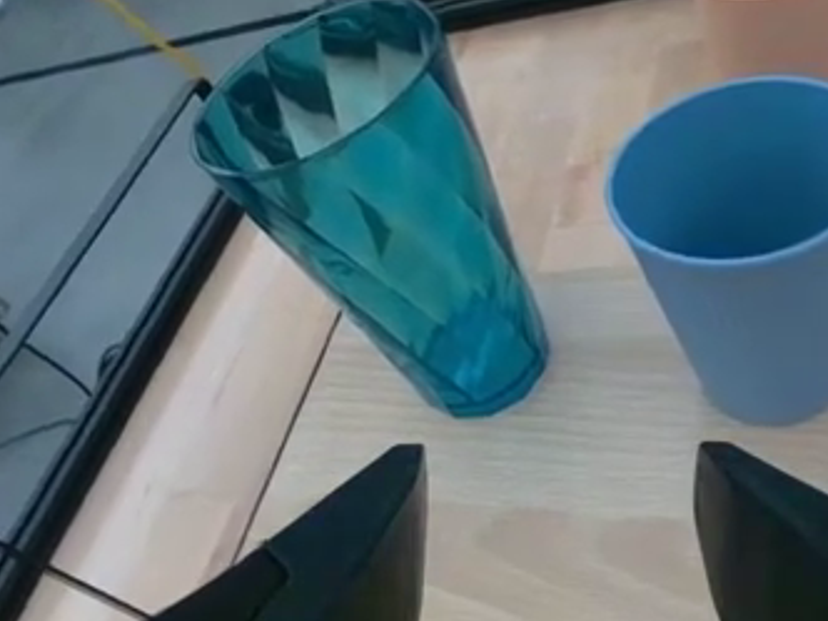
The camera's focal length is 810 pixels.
Range to the teal tumbler seen at (415,223), in millimetres?
Answer:
263
For my lab report, what is the width of the teal tumbler seen at (415,223), in millimetres?
Answer:
74
Need to know how long the teal tumbler seen at (415,223) is before moving on. I need it in millimetres.
Answer:
149
